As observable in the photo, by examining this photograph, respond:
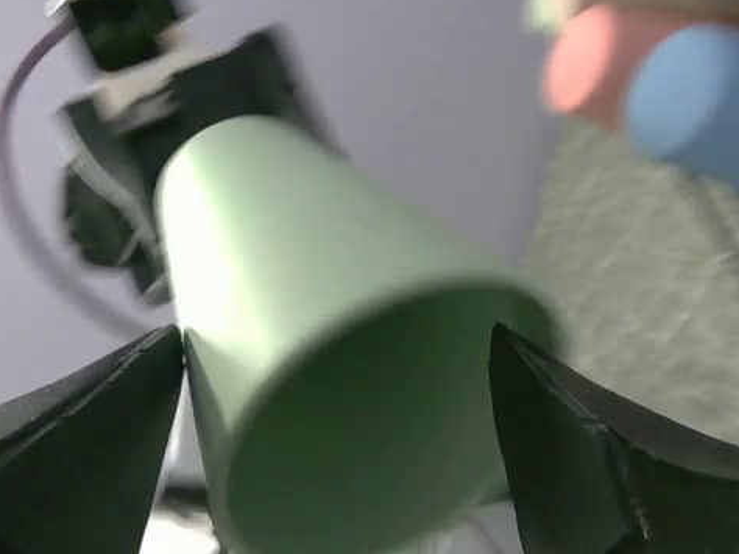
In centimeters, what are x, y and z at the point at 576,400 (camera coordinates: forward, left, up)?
(9.6, -3.2, -1.9)

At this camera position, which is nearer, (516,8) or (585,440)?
(585,440)

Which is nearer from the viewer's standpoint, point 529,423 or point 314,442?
point 529,423

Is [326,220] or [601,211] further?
[601,211]

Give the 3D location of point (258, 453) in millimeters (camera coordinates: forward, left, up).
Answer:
(161, 29, -46)

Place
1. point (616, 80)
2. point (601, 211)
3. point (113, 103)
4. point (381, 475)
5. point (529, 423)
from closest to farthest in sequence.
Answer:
point (529, 423), point (381, 475), point (113, 103), point (616, 80), point (601, 211)

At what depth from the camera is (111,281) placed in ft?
2.65

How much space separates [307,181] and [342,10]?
69.4 centimetres

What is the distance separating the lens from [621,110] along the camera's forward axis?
349mm

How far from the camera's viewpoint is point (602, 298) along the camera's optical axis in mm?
731

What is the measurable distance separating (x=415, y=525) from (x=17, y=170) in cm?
76.4

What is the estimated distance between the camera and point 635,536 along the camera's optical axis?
7.1cm

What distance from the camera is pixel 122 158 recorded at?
0.26m

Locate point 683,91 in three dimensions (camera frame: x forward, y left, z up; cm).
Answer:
(26.9, -13.8, 8.2)

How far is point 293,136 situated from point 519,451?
125 millimetres

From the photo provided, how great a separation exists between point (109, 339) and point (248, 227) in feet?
2.50

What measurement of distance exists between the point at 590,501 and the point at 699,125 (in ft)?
0.76

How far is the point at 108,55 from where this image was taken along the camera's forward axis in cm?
29.2

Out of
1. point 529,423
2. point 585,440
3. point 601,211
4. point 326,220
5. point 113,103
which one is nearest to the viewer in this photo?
point 585,440

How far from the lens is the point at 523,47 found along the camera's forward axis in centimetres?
84.1

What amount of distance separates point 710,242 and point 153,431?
0.59 metres

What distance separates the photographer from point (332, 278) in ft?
0.38

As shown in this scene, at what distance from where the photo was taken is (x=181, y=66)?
0.998 ft
